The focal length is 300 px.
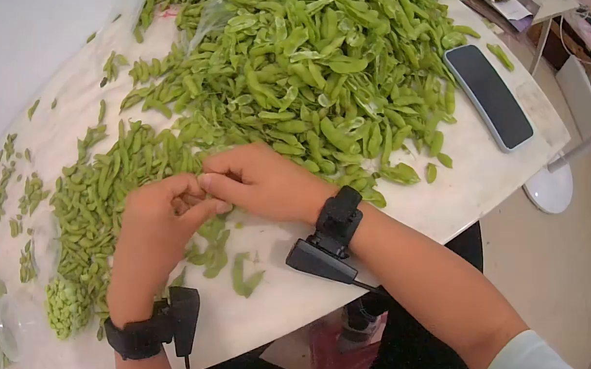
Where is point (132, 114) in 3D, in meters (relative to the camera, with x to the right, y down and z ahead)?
(-0.249, -0.120, 0.414)

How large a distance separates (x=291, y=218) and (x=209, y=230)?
0.414 ft

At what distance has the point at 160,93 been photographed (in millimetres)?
411

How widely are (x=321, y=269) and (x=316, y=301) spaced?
4.9 cm

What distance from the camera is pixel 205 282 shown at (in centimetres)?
32.7

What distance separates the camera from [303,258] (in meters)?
0.301

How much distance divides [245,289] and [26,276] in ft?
1.470

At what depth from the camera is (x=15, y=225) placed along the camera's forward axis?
0.406 meters

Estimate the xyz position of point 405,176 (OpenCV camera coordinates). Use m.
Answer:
(0.129, -0.013, 0.335)

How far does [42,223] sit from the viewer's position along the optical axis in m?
0.387

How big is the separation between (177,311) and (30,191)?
1.499 ft

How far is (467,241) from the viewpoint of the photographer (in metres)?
0.457

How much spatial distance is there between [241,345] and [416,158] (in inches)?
12.00

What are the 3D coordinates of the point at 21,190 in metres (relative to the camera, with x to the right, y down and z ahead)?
(-0.558, -0.015, 0.426)

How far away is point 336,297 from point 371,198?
0.386 ft

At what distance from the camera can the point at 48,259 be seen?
1.196 feet

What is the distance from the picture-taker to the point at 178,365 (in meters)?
0.261

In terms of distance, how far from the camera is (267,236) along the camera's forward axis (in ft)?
1.112
